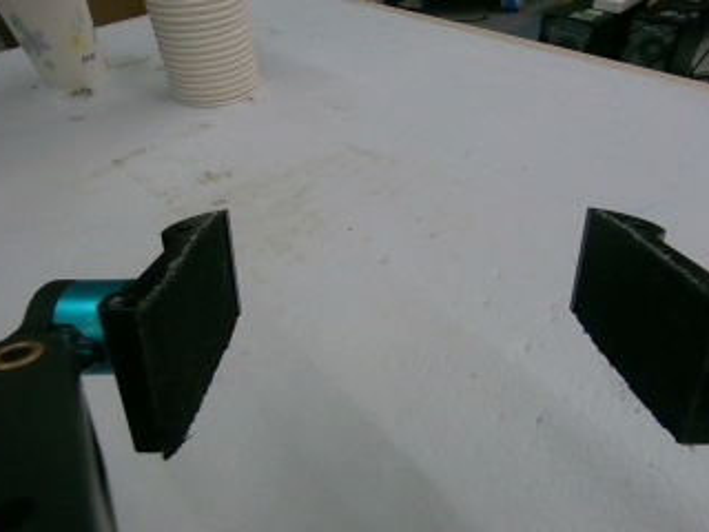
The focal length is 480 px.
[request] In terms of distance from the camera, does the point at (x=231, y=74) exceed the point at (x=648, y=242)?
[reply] Yes
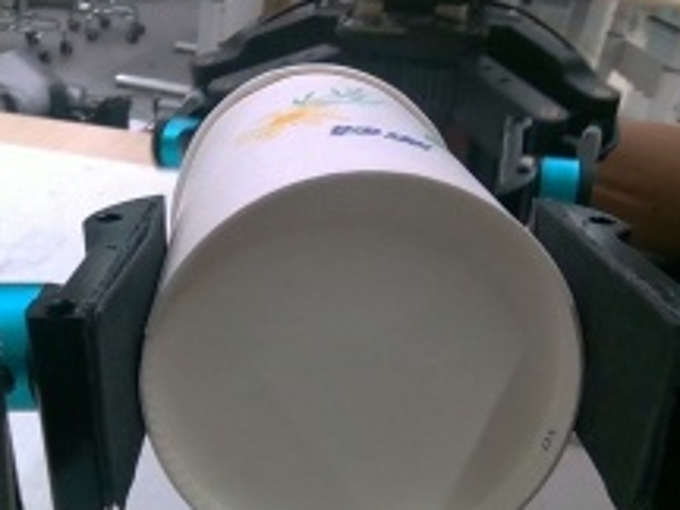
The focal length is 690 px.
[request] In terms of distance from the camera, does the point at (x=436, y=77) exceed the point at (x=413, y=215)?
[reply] Yes
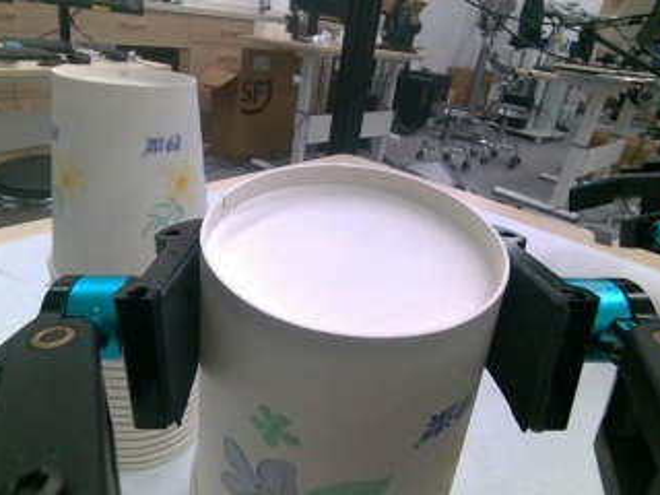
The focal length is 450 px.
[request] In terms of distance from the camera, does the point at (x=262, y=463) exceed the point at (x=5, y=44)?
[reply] No
